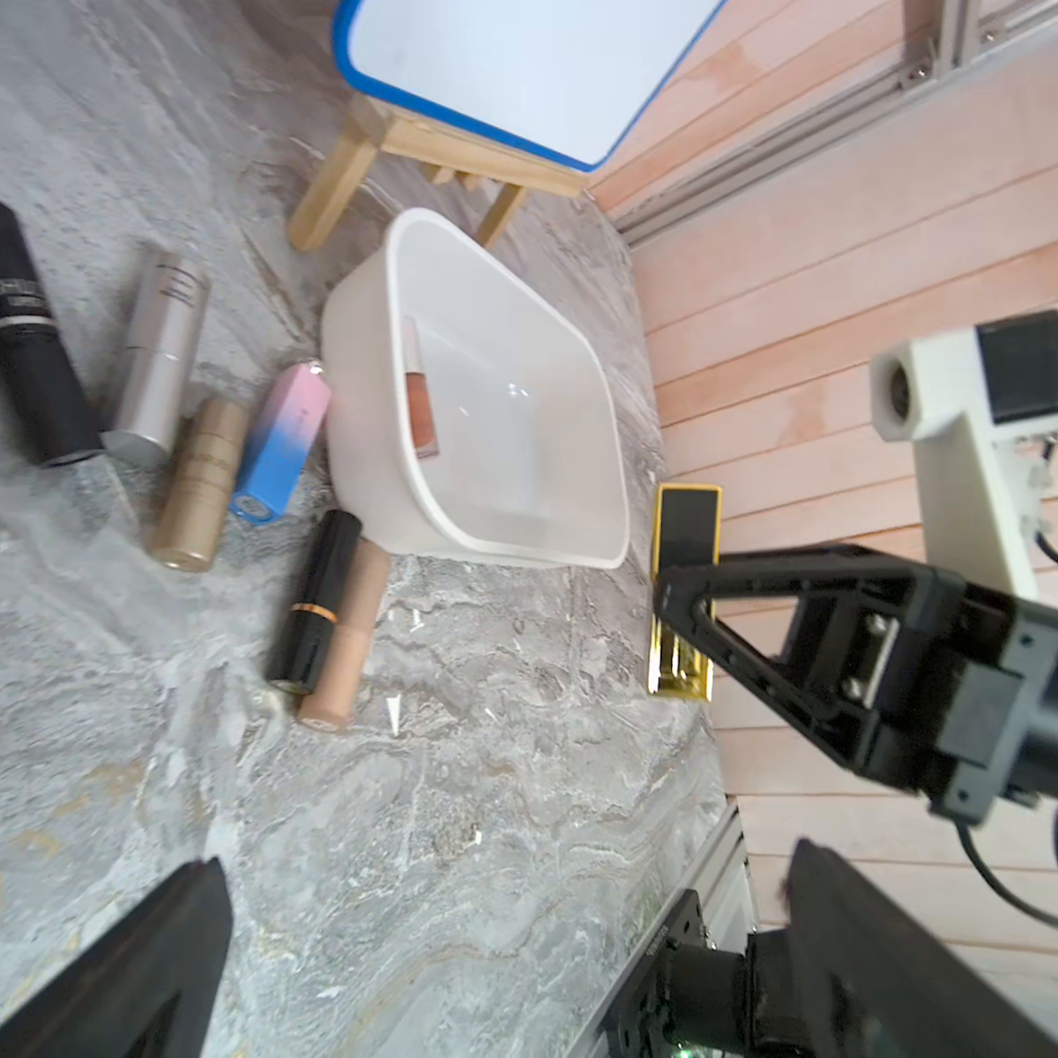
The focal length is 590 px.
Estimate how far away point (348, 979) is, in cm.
24.8
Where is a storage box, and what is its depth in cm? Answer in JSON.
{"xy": [370, 457], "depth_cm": 26.1}
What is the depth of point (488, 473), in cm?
39.8
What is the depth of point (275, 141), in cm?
30.1
